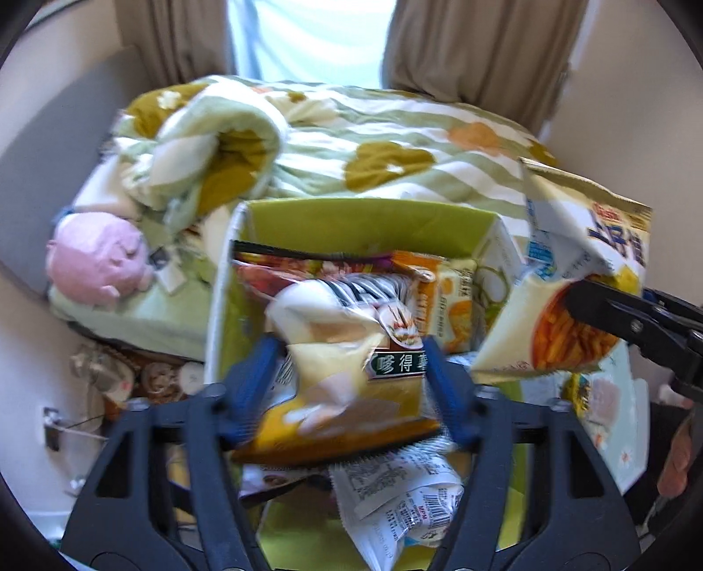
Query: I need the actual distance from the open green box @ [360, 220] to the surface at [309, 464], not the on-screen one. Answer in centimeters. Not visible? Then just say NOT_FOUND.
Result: 19.9
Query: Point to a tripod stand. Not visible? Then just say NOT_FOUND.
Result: NOT_FOUND
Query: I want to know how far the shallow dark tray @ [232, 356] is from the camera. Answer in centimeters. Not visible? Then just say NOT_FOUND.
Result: NOT_FOUND
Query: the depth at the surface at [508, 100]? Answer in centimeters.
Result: 102.4
